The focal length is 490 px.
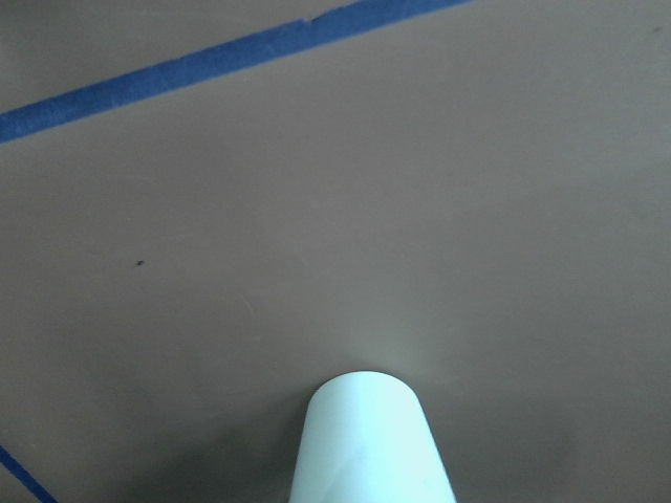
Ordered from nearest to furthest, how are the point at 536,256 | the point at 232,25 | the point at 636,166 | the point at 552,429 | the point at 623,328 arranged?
the point at 232,25 → the point at 636,166 → the point at 536,256 → the point at 623,328 → the point at 552,429

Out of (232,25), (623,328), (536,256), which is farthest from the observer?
(623,328)

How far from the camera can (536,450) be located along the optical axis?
273mm

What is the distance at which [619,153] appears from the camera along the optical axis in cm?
18.4

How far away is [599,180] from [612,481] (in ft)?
0.66

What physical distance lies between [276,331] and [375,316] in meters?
0.05

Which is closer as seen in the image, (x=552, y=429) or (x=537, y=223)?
(x=537, y=223)

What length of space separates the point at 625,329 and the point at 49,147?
0.26m

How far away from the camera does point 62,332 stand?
0.23 metres

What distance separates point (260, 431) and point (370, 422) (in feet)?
0.27

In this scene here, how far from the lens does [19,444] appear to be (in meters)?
0.27

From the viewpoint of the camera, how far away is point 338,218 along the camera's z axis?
19.7cm

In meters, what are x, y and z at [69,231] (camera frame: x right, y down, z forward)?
(-0.108, -0.009, 0.198)

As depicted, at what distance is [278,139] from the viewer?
0.18 meters

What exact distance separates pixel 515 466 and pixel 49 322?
25.8 centimetres

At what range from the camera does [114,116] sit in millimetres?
175

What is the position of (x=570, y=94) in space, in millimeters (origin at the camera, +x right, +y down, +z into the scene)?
(83, -57, 173)

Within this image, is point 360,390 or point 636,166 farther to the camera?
point 360,390

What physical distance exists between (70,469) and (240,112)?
9.17 inches

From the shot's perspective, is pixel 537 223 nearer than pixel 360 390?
Yes

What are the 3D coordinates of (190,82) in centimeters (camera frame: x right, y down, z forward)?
(-5.1, -6.0, 16.9)

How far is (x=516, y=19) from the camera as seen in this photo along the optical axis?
0.16 m

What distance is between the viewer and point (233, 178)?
0.19 metres
